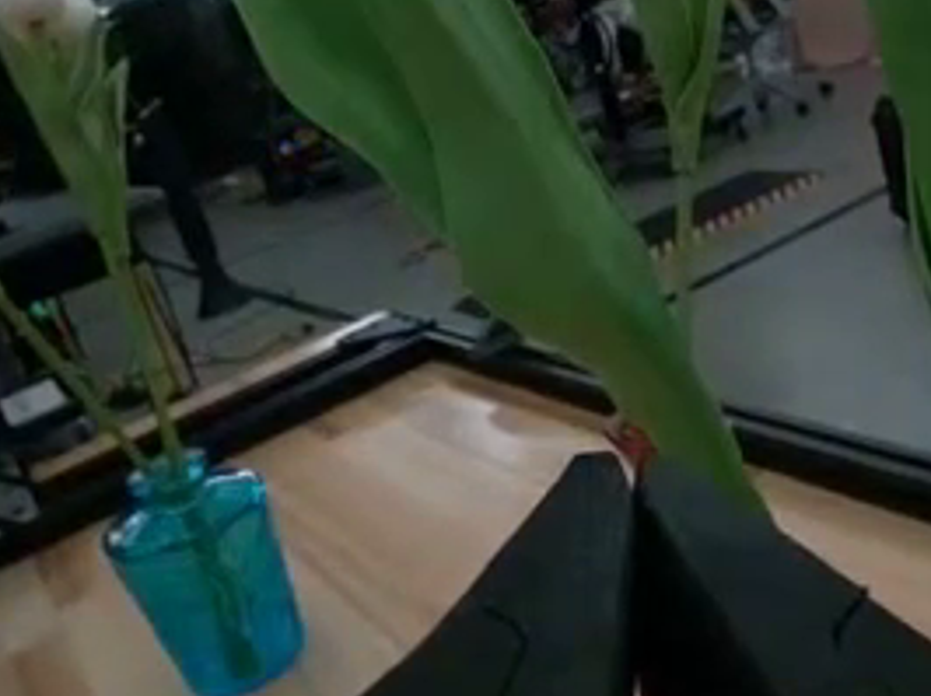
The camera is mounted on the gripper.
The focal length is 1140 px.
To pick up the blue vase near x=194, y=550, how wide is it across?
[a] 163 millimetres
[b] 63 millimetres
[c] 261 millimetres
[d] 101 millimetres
b
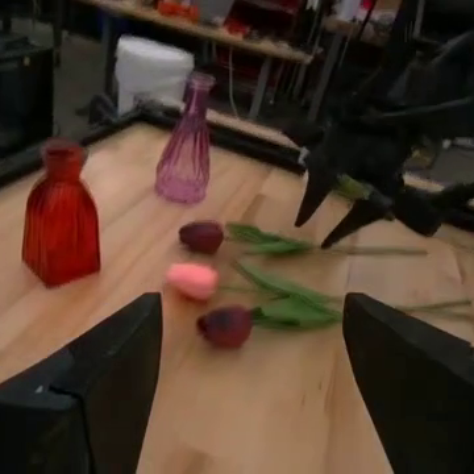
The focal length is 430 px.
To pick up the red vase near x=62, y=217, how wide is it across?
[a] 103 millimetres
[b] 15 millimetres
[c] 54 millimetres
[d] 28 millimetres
c
